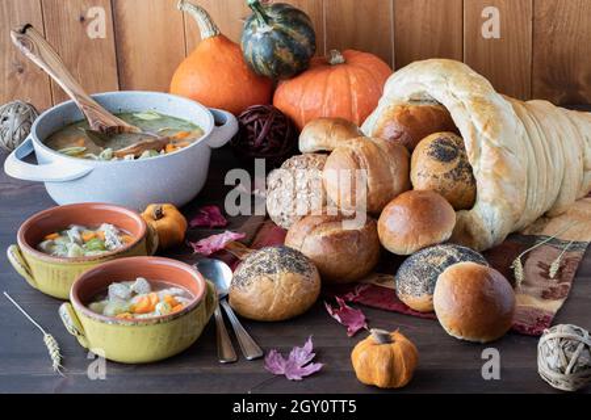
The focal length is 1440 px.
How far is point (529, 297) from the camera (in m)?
1.474
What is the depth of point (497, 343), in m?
1.403
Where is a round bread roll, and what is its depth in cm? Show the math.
Position in the image: (336, 246)
Edge pixels: (288, 232), (378, 257)
Size in the image = √((378 − 288)² + (257 − 232)²) = 93 px
Physical size ≈ 9.9 cm
Distance = focal length × physical size ÷ size in the image = 1440 × 9.9 ÷ 93 = 153.3 cm
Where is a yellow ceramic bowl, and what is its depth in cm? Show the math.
Position in the image: (138, 330)
Edge pixels: (62, 319), (216, 303)
Size in the image = √((216 − 62)² + (319 − 303)²) = 155 px
Physical size ≈ 14.8 cm
Distance = focal length × physical size ÷ size in the image = 1440 × 14.8 ÷ 155 = 137.5 cm
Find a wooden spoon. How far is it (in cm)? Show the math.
Position in the image: (76, 91)
Edge pixels: (12, 30), (159, 150)
Size in the image = √((159 − 12)² + (150 − 30)²) = 190 px
Physical size ≈ 23.0 cm
Distance = focal length × physical size ÷ size in the image = 1440 × 23.0 ÷ 190 = 174.3 cm
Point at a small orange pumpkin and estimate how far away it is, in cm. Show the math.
Position in the image: (334, 88)
Edge pixels: (275, 105), (390, 71)
Size in the image = √((390 − 275)² + (105 − 71)²) = 120 px
Physical size ≈ 15.5 cm
Distance = focal length × physical size ÷ size in the image = 1440 × 15.5 ÷ 120 = 186.0 cm
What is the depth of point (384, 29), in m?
1.994
